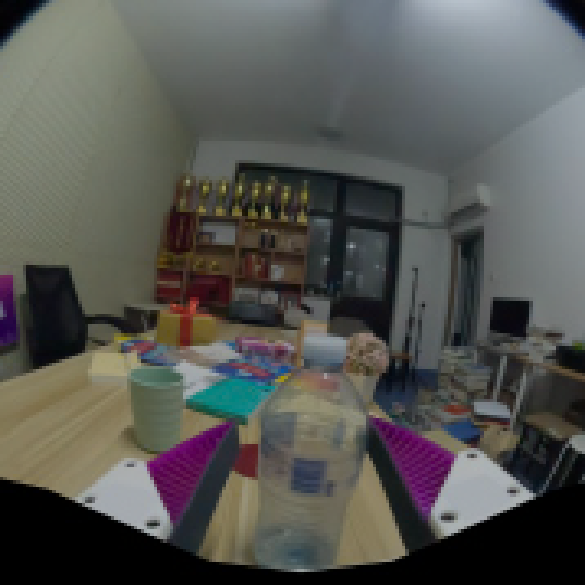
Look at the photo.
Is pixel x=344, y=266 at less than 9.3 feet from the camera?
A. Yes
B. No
B.
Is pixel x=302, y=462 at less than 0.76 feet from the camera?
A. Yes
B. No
A.
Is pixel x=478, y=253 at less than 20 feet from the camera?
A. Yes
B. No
A.
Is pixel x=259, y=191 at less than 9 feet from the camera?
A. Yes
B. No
B.
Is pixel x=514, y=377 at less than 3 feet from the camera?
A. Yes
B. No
B.
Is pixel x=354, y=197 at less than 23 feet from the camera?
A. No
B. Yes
B.
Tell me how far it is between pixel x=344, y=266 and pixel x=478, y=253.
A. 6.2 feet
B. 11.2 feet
A.
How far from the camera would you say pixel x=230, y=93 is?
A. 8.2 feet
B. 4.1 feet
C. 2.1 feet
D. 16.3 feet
A.
